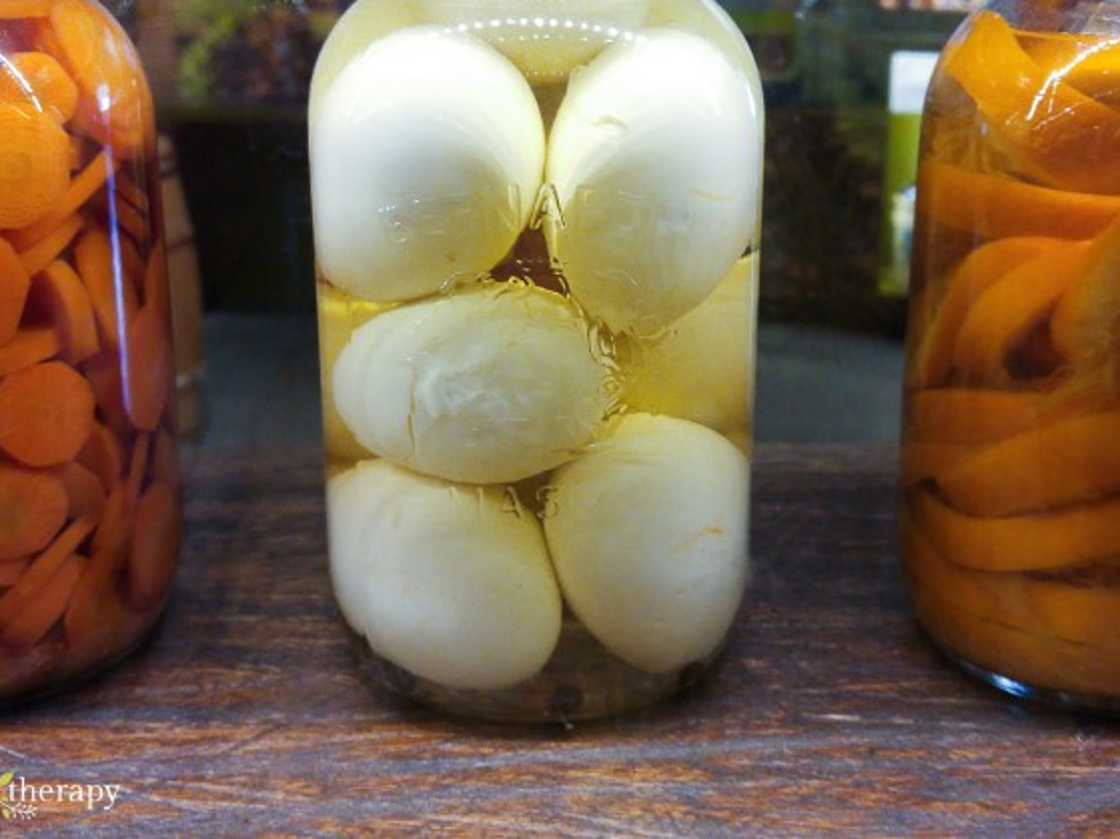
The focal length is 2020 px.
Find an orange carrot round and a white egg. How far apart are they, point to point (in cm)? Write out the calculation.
Orange carrot round: pixel (103, 73), depth ~ 43.7 cm
White egg: pixel (654, 177), depth ~ 40.2 cm
Offset across the image ~ 12.0 cm
Depth offset = 43.7 - 40.2 = 3.5 cm
Distance = sqrt(offset across the image**2 + depth offset**2) = sqrt(12.0**2 + 3.5**2) = 12.5 cm
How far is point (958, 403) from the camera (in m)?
0.446
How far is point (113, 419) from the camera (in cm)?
44.4
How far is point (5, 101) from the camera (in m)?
0.414
